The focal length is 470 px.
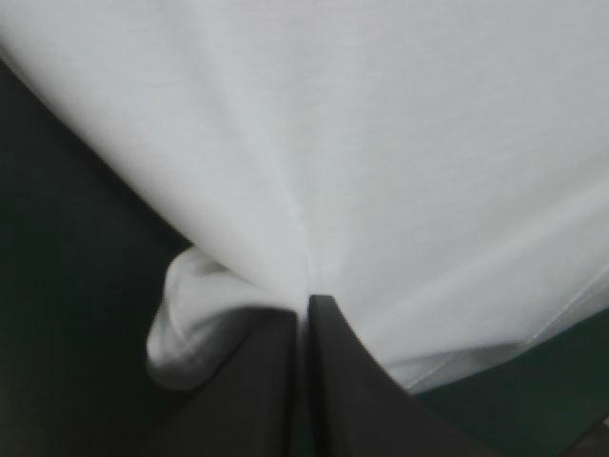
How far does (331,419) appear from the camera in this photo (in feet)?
0.224

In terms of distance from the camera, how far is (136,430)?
0.490ft

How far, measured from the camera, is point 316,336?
0.095 m

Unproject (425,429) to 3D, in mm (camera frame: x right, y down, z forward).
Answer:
(17, 30, 64)

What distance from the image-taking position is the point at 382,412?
6.9 centimetres

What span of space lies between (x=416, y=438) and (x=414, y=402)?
0.011m

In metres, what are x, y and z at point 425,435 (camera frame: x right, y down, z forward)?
(0.016, 0.030, 0.063)

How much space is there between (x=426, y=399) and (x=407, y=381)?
15mm

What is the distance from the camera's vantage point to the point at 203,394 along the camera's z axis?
0.075 meters

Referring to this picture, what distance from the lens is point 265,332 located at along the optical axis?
9.5cm

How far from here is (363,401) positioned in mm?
72

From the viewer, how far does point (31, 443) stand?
0.461ft

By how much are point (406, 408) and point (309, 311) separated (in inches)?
1.57

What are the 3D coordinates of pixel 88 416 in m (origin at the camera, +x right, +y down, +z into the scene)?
(-0.065, 0.065, 0.146)

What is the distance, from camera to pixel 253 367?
0.083 metres
